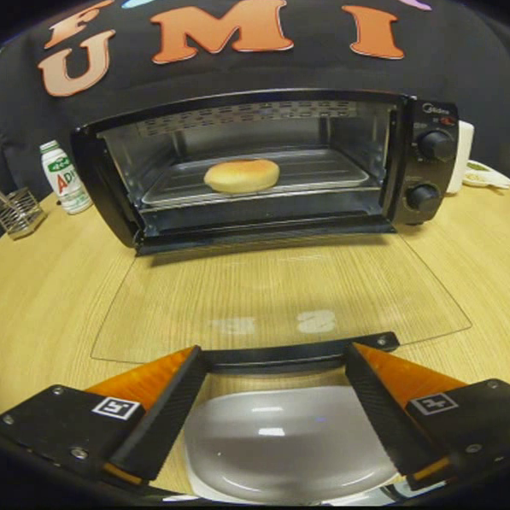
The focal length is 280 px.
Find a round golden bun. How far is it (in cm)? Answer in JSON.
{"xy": [241, 176], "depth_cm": 23.8}
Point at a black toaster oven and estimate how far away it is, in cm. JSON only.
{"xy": [433, 121], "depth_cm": 20.4}
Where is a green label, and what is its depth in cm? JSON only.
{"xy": [61, 166], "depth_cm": 41.4}
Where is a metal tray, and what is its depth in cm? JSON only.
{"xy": [318, 172], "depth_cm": 31.1}
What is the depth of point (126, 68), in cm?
60.8
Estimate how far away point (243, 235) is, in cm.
29.2
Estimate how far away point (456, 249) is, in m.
0.29
